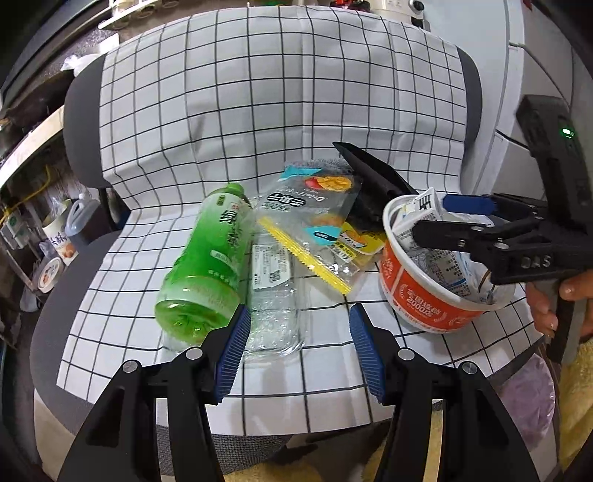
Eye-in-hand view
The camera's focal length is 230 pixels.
In camera coordinates, point (377, 138) has a depth of 340 mm.
A straight line from point (184, 197) to point (355, 205) would be 287 mm long.
From the viewpoint of this photo, point (199, 279) is 150 mm away.
Between point (184, 197) and point (355, 205), the one that lies farther from the camera is point (184, 197).
From point (377, 138) to point (423, 244) it is 280 mm.
The distance of point (374, 369) from point (165, 115) is about 371 mm.
The camera sees point (374, 369) at a depth of 75 mm.
